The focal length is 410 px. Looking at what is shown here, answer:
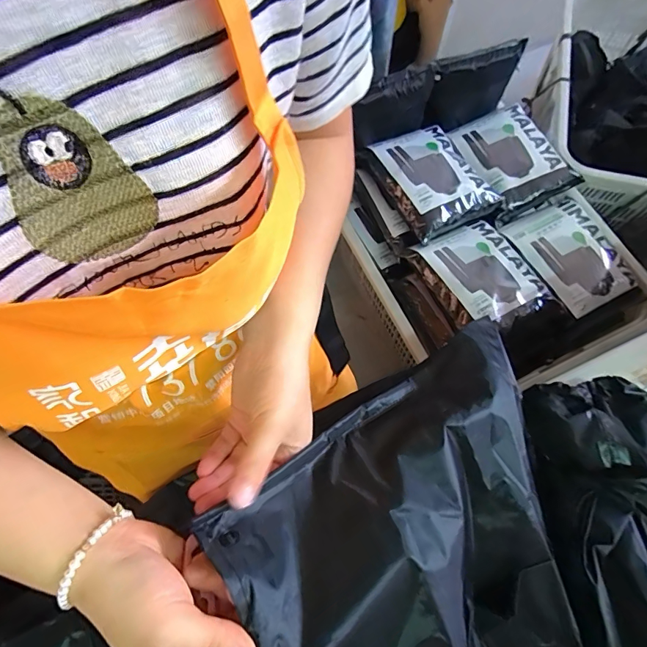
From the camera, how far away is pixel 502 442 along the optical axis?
320 mm

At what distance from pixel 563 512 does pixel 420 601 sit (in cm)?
17.4

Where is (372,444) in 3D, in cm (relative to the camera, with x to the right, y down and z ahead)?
(3.8, 9.4, 31.7)

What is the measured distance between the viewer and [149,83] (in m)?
0.170

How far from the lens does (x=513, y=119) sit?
40.65 inches

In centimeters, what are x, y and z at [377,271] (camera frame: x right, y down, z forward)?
(12.8, -12.5, 96.9)

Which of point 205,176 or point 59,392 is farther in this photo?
point 59,392

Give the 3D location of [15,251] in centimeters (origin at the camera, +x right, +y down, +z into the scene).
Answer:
(-13.5, -3.2, 17.9)

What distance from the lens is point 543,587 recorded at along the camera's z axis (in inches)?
12.27

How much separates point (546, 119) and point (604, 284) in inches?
25.86

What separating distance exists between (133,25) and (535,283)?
888 mm

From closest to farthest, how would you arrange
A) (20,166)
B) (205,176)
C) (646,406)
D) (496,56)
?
(20,166), (205,176), (646,406), (496,56)

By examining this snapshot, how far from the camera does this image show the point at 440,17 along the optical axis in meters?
1.374

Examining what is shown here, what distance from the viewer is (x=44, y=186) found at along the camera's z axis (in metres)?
0.175

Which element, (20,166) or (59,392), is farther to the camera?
(59,392)

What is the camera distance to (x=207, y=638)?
21.8 centimetres

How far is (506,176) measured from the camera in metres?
0.981

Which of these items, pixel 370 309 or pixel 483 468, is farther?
pixel 370 309

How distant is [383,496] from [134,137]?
0.256 m

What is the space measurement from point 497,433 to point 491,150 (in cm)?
92.6

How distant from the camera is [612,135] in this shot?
1.125 metres

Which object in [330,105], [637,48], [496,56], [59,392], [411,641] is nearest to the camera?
[59,392]

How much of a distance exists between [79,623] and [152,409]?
21.8 cm
